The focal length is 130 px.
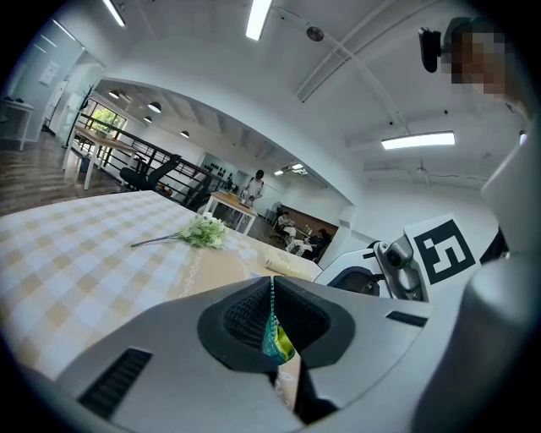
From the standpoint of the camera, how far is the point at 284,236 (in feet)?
14.545

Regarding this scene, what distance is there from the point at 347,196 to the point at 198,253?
3.793 m

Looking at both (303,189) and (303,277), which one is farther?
(303,189)

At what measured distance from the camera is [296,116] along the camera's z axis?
2446mm

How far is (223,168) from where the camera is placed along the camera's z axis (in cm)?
470.3

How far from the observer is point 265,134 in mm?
2366

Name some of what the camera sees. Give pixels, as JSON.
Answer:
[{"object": "pencil pouch", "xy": [275, 340]}]

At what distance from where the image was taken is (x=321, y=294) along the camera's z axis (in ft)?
0.225

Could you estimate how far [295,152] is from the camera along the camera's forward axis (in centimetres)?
262.7

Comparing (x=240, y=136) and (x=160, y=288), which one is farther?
(x=240, y=136)

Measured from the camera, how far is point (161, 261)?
23.4cm

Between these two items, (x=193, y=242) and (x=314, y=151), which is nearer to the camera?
(x=193, y=242)

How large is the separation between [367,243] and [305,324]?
11.978 ft

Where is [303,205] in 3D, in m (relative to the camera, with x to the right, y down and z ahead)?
(1.498, -0.449, 5.503)

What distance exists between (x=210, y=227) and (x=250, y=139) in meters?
5.188

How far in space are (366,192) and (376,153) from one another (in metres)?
1.198

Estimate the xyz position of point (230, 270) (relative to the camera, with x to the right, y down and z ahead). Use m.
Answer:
(-0.121, 0.166, 0.365)

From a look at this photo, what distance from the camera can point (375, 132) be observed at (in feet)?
6.777
